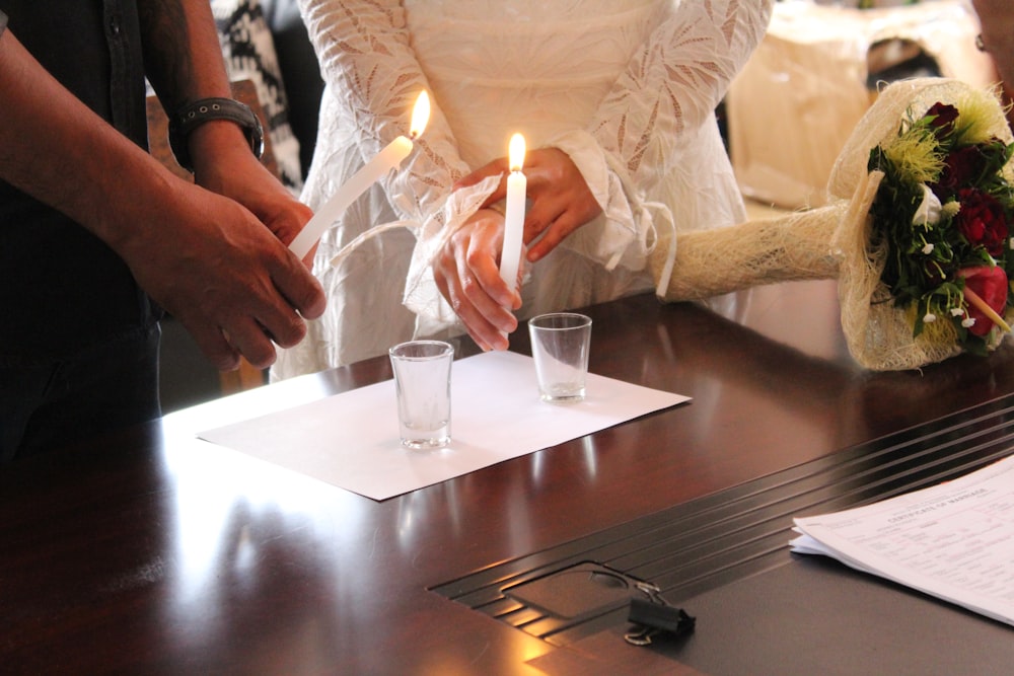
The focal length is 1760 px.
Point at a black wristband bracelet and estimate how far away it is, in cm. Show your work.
Position in the image: (208, 115)
Edges: (169, 131), (259, 120)
Span in the image = √((259 - 169)² + (131 - 120)²) = 91 px
Physical span ≈ 6.4 cm
Distance = focal length × physical span / span in the image = 1760 × 6.4 / 91 = 123.8 cm
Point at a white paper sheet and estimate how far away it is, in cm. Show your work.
Position in the image: (474, 445)
Edges: (202, 437), (684, 396)
Span in the image = √((684 - 202)² + (437 - 396)²) = 484 px
Physical span ≈ 30.9 cm
Distance = focal length × physical span / span in the image = 1760 × 30.9 / 484 = 112.4 cm
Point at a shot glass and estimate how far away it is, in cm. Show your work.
Position in the image: (423, 392)
Edges: (421, 341), (425, 448)
Span in the image = √((425 - 421)² + (448 - 341)²) = 107 px
Physical span ≈ 6.6 cm
Distance = focal length × physical span / span in the image = 1760 × 6.6 / 107 = 108.6 cm
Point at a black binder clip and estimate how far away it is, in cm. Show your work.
Position in the image: (655, 617)
Edges: (630, 614), (696, 622)
Span in the image = √((696 - 630)² + (622 - 614)²) = 66 px
Physical span ≈ 3.3 cm
Distance = focal length × physical span / span in the image = 1760 × 3.3 / 66 = 88.0 cm
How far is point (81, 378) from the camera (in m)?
1.229
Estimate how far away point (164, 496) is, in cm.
102.8
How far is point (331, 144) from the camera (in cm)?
149.4
